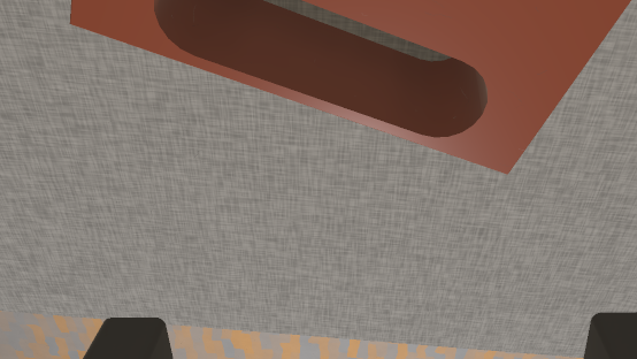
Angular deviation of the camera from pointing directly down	41 degrees
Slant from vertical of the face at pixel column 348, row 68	0 degrees
